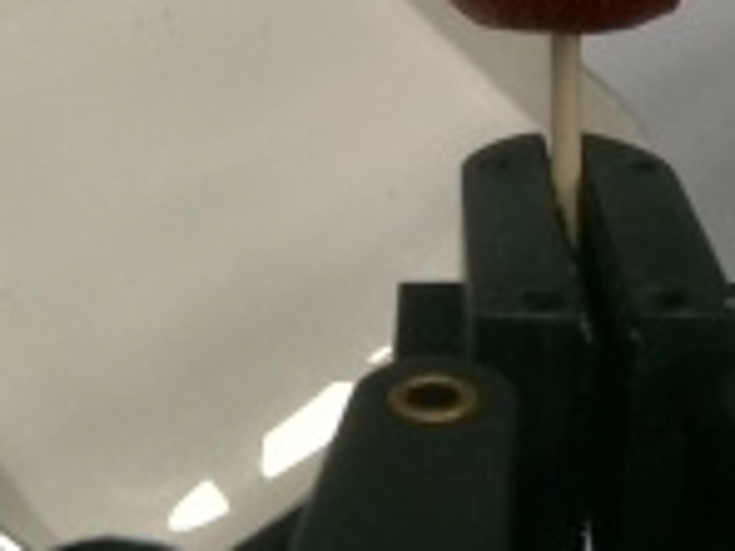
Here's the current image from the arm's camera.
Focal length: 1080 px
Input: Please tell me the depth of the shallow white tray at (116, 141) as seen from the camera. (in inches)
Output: 9.0 inches
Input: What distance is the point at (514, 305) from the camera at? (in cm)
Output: 8.0 centimeters
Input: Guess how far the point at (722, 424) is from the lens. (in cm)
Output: 7.0 centimeters
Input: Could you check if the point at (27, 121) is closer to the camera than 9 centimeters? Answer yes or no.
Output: no
